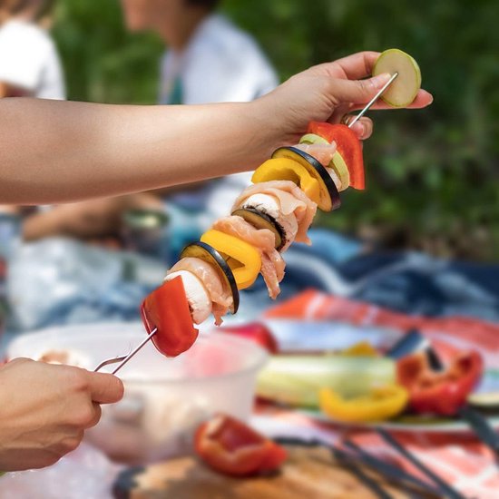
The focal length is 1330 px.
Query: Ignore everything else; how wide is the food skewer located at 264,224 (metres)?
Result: About 0.057 metres, judging by the image.
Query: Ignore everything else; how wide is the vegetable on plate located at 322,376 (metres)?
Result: About 0.059 metres, judging by the image.
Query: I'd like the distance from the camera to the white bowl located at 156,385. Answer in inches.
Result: I'd estimate 52.2 inches.
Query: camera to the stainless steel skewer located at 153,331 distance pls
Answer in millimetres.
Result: Approximately 1058 millimetres.
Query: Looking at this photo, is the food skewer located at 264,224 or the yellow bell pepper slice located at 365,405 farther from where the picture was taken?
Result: The yellow bell pepper slice is the more distant one.
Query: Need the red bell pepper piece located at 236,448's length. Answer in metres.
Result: Around 0.091 metres long.
